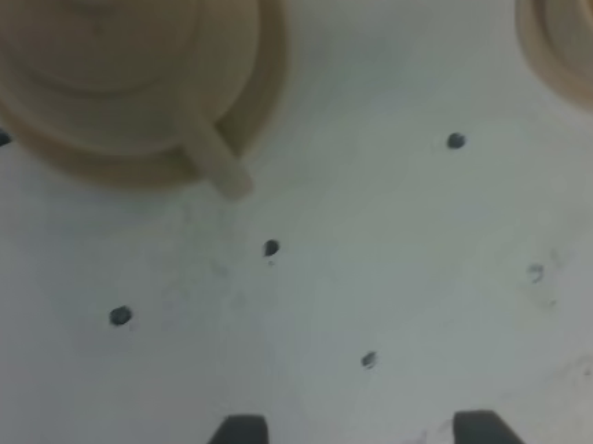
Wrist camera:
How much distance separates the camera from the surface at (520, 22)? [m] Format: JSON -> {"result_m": 0.309}
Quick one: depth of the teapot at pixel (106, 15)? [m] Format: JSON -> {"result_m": 0.234}
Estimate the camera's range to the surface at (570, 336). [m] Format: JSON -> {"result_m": 0.303}
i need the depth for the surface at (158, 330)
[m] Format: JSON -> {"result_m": 0.303}
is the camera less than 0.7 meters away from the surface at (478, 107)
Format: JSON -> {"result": true}
